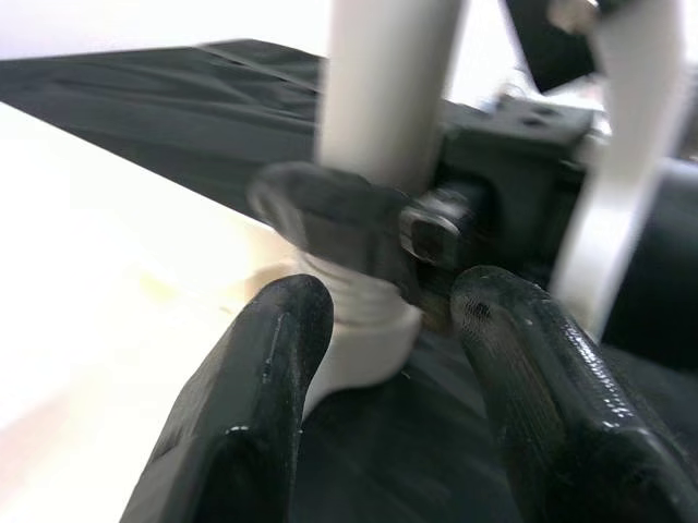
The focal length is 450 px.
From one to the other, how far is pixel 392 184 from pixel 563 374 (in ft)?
0.261

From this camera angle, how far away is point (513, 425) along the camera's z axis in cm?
6.9

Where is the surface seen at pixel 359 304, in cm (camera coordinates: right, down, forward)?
(0.4, 1.5, 14.8)

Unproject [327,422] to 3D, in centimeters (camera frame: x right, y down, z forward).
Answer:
(-0.7, 6.0, 16.3)

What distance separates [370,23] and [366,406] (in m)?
0.132

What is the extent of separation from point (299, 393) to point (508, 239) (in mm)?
65

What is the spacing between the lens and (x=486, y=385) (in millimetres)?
81

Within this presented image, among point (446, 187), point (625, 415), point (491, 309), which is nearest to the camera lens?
point (625, 415)

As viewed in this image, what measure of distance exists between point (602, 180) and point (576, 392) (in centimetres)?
4.5

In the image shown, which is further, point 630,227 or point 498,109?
point 498,109

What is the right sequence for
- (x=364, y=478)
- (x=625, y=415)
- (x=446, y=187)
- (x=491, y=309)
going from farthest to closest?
(x=364, y=478), (x=446, y=187), (x=491, y=309), (x=625, y=415)

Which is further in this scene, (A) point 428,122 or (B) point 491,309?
(A) point 428,122

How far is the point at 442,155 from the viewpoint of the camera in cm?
12.0

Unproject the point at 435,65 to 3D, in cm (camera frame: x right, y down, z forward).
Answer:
(2.3, -5.1, 11.3)

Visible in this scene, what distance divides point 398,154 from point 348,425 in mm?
100

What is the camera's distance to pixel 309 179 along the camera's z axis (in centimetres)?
11.8

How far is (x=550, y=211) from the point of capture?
101 mm

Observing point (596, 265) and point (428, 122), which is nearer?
point (596, 265)

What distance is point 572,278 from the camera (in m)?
0.092

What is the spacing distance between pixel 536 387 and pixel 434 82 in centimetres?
8.4

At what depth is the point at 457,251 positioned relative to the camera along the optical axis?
93 millimetres

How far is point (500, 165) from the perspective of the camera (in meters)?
0.105

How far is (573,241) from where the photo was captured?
90mm
